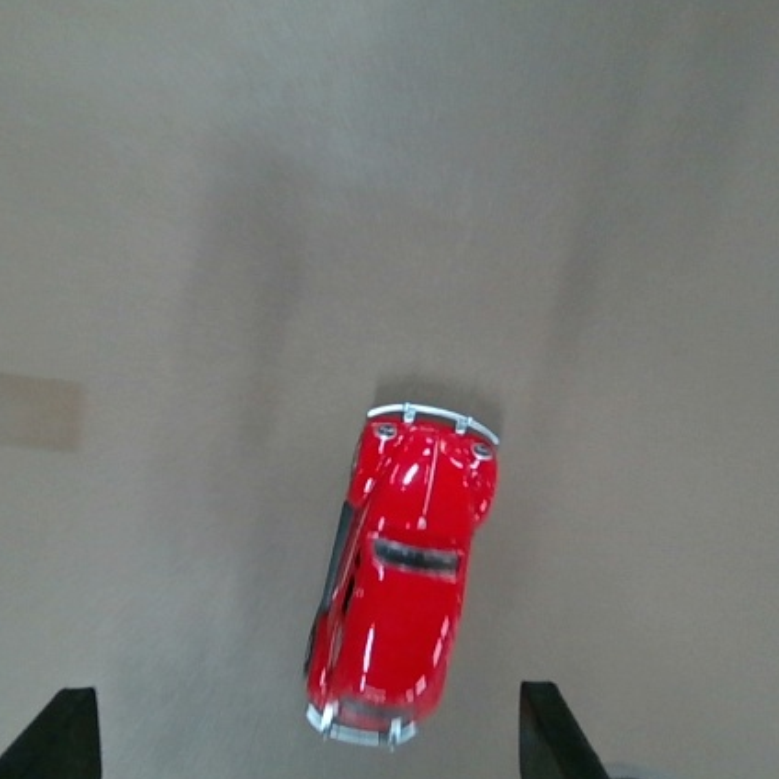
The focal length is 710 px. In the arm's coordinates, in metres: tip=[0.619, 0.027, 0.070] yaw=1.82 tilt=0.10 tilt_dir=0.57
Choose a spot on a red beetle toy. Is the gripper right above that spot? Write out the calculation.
Red beetle toy: pixel (399, 574)
Going straight down, the gripper lands at: (319, 585)
Offset right in the picture ~ 0.025 m
Offset up in the picture ~ 0.011 m
Picture right, in the arm's axes = (cos(yaw), sin(yaw)) = (cos(1.82), sin(1.82)) = (-0.247, 0.969)
Picture up, in the arm's axes = (-sin(yaw), cos(yaw)) = (-0.969, -0.247)
Move = offset right * picture right + offset up * picture up = 0.025 * (-0.247, 0.969) + 0.011 * (-0.969, -0.247) = (-0.017, 0.022) m
Target = tip + move = (0.619, 0.027) + (-0.017, 0.022) = (0.602, 0.049) m
Distance to move = sqrt((-0.017)**2 + 0.022**2) = 0.028 m
Lined up (within 0.02 m)? 0.028 >= 0.02, so no
